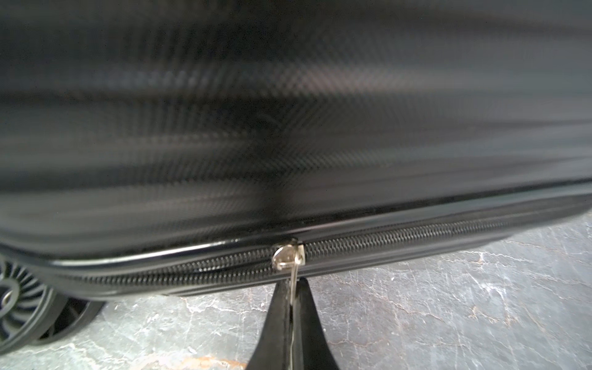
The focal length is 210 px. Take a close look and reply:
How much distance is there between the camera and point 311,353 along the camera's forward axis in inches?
2.37

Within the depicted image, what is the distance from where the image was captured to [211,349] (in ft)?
0.490

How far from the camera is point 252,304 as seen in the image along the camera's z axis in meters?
0.168

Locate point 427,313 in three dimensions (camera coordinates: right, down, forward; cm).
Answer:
(12.0, 10.9, 18.3)

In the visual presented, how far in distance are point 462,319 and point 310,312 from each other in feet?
0.643

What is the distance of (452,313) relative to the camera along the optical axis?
0.186 meters

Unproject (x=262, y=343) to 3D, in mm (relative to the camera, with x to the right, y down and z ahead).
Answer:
(-9, 46, 63)

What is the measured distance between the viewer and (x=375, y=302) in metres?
0.182

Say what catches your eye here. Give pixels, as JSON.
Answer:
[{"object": "zippers", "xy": [416, 238]}, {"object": "wheel", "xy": [18, 307]}]

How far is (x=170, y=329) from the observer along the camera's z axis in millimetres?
152

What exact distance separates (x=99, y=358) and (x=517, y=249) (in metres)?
0.394

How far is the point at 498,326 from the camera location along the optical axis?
0.609 ft

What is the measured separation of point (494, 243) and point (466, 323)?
0.101 metres

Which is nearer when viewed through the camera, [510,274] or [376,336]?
[376,336]

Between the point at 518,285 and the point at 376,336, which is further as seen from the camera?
the point at 518,285

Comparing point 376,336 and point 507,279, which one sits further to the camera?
point 507,279

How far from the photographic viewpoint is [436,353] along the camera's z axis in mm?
168

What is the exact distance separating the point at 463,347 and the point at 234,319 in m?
0.191
